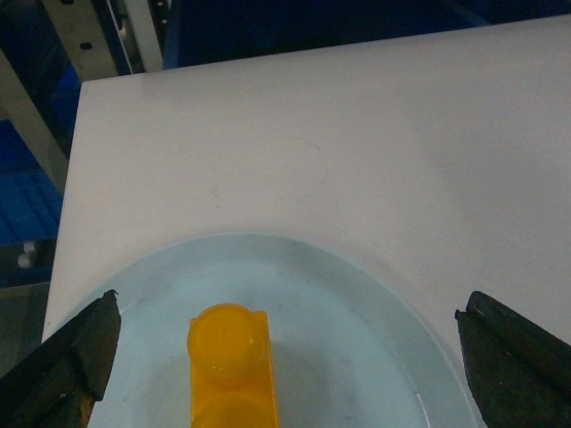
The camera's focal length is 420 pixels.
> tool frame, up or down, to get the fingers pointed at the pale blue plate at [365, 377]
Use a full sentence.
To aim directly at the pale blue plate at [365, 377], the end effector must shift, in its own frame, down.
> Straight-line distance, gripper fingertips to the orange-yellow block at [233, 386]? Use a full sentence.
From the end effector fingertips to the orange-yellow block at [233, 386] it is 5.2 centimeters.
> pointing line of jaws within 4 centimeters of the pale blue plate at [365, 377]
nope
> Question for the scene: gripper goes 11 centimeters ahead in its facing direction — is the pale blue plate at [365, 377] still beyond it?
nope
